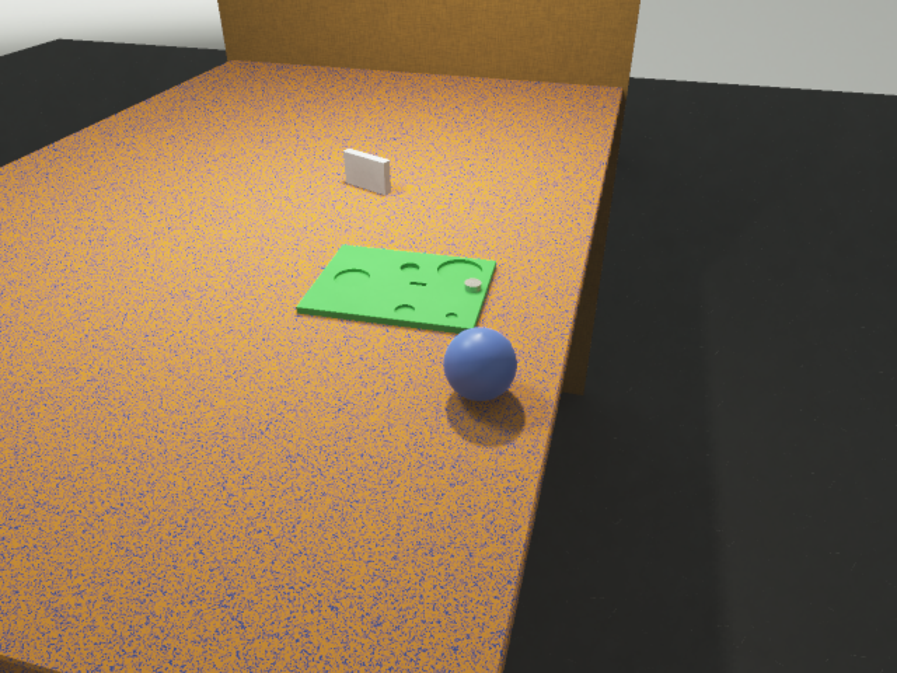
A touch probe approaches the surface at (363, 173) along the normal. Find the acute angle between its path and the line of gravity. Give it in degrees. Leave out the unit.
90

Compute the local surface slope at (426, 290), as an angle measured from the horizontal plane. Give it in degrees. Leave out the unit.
2

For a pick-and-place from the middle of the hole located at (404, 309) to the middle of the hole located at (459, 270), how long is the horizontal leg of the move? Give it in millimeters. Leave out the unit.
106

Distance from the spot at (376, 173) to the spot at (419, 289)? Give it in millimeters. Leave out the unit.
301

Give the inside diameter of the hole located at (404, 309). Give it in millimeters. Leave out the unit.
22

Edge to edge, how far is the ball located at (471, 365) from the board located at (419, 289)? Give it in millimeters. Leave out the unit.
64

